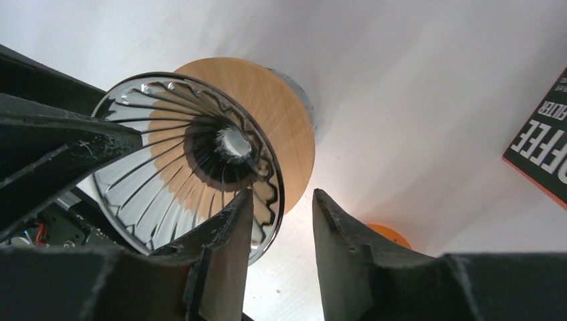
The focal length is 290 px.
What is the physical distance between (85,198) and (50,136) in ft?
1.142

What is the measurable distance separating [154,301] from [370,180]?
10.49 inches

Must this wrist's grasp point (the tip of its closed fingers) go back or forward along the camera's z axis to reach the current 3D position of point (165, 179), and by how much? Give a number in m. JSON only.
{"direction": "forward", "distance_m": 0.035}

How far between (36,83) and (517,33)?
12.30 inches

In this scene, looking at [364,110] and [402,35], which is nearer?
[402,35]

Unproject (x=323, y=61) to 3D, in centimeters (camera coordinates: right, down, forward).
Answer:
(3.4, -8.9, 26.0)

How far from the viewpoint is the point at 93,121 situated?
0.125 m

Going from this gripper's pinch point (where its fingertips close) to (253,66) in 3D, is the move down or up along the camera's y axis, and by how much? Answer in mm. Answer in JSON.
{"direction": "up", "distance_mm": 73}

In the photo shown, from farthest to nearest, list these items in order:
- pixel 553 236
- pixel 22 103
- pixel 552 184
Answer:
pixel 553 236 → pixel 552 184 → pixel 22 103

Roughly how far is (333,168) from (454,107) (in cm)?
12.1

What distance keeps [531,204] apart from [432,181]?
88 mm

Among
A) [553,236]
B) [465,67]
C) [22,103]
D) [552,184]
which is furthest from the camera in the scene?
[553,236]

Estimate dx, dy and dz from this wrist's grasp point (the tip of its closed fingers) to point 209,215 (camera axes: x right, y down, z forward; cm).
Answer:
(-5.0, 2.0, 4.4)

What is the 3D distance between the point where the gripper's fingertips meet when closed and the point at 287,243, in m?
0.205

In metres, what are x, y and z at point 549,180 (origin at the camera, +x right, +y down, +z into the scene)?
(0.170, 0.013, 0.184)

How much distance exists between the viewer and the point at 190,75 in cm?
18.3

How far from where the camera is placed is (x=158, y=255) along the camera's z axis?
6.9 centimetres

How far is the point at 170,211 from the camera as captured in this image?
18.2cm

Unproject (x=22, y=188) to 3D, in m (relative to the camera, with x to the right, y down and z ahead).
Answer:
(-0.108, 0.011, 0.117)

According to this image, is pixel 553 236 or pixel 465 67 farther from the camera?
pixel 553 236

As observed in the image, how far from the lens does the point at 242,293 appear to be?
108mm

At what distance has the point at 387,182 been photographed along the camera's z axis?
0.934ft

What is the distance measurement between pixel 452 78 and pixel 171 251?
256mm

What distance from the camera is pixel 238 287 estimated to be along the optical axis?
0.098 m

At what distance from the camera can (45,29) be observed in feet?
1.038

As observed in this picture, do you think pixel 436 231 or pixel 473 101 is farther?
pixel 436 231

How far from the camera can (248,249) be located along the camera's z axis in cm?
12.2
